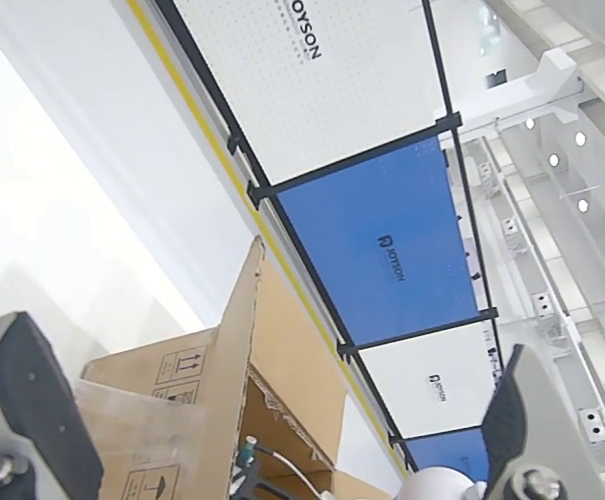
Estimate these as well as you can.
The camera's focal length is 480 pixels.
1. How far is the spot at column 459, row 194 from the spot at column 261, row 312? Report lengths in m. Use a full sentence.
A string stretched from the spot at column 459, row 194 to the spot at column 261, row 312 would measure 2.82 m.
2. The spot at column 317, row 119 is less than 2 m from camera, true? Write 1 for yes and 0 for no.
0
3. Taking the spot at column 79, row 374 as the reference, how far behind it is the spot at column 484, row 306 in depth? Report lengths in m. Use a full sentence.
The depth gap between the spot at column 79, row 374 and the farther spot at column 484, row 306 is 3.04 m.
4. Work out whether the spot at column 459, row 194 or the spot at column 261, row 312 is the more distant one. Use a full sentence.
Checking the spot at column 459, row 194 against the spot at column 261, row 312, the farther from the camera turns out to be the spot at column 459, row 194.
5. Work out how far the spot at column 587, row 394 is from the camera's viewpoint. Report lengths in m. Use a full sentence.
The spot at column 587, row 394 has a depth from the camera of 5.79 m.
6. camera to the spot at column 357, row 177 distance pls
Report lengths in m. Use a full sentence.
As far as I can tell, the spot at column 357, row 177 is 2.87 m from the camera.
